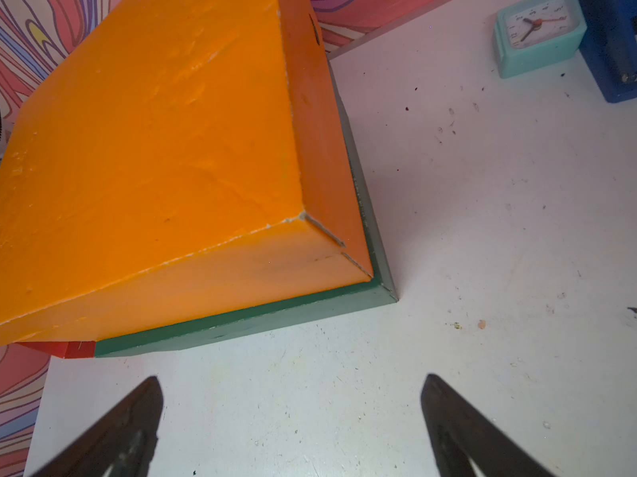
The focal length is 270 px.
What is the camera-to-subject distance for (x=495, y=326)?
0.853 feet

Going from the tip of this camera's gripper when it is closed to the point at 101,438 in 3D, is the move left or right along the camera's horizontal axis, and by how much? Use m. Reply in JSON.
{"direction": "left", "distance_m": 0.047}

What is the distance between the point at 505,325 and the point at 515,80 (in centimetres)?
24.8

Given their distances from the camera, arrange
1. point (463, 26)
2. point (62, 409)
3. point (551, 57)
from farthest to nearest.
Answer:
1. point (62, 409)
2. point (463, 26)
3. point (551, 57)

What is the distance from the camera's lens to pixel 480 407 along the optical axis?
0.247 m

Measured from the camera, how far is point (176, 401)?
365mm

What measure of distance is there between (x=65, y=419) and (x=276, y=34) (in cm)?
67.0

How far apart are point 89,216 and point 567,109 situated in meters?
0.423

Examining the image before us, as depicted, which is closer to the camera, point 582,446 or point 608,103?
point 582,446

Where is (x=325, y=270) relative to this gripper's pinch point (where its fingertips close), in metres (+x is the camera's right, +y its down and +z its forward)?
(0.011, -0.034, 0.056)

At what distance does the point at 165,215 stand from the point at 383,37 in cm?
42.3

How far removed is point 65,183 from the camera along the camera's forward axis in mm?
175

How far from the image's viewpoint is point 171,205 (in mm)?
122

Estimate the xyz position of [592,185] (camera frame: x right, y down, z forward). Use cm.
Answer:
(24.5, -4.5, 26.5)

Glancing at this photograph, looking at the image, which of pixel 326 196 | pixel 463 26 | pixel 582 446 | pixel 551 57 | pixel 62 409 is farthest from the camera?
pixel 62 409

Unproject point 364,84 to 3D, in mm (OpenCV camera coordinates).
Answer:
(65, -209, 395)

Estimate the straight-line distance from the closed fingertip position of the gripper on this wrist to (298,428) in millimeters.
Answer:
248

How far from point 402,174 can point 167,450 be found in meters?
0.460

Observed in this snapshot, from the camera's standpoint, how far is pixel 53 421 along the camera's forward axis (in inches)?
17.75

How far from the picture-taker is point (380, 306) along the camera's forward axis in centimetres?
30.1

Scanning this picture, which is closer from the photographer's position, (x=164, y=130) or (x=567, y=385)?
(x=164, y=130)

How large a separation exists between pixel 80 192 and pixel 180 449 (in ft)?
1.123

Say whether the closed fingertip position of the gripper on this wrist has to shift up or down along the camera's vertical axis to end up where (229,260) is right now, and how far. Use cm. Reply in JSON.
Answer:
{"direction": "up", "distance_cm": 4.1}

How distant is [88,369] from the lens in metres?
0.454

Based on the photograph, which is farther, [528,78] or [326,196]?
[528,78]

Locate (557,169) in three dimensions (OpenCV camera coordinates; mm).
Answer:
(226, -61, 278)

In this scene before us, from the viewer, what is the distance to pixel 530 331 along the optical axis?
0.821ft
